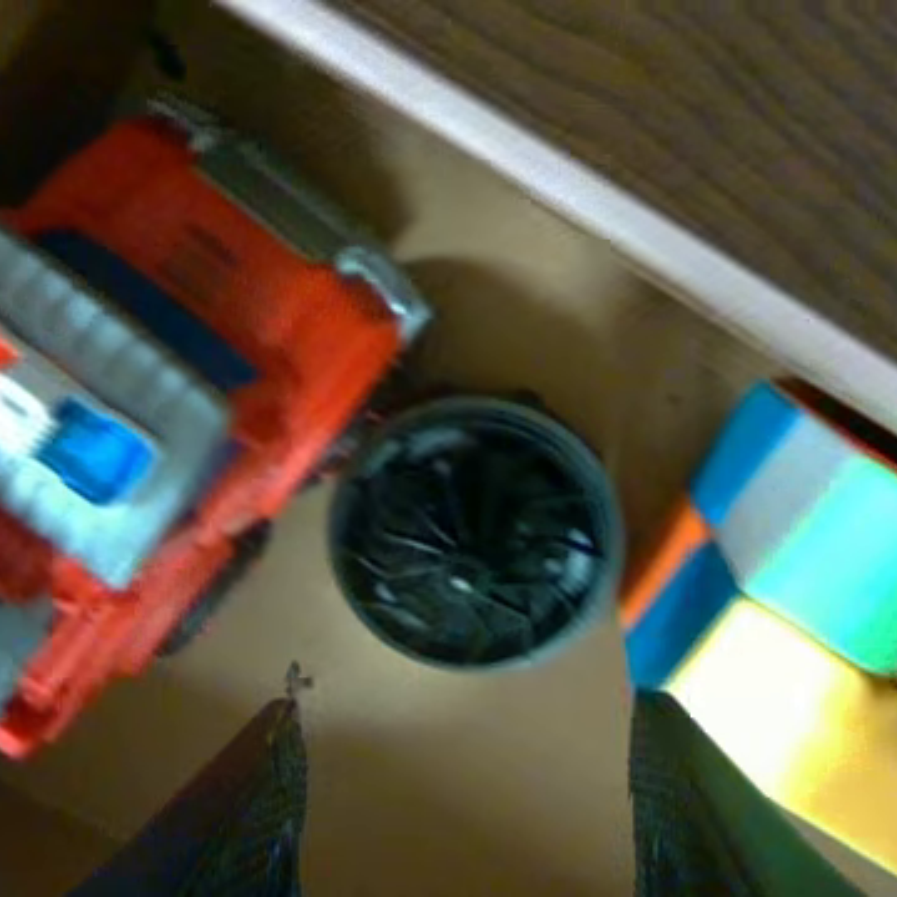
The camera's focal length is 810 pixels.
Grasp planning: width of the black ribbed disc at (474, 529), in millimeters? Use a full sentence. The real width of the black ribbed disc at (474, 529) is roughly 51 mm.
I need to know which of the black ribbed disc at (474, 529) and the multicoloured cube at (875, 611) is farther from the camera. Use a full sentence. Ranking the black ribbed disc at (474, 529) and the multicoloured cube at (875, 611) by depth, the farther comes out as the black ribbed disc.
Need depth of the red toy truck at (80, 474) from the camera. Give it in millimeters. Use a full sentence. Seen from the camera, the red toy truck at (80, 474) lies at a depth of 95 mm.
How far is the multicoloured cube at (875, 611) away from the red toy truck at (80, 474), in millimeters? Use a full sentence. The multicoloured cube at (875, 611) and the red toy truck at (80, 474) sit about 105 mm from each other.
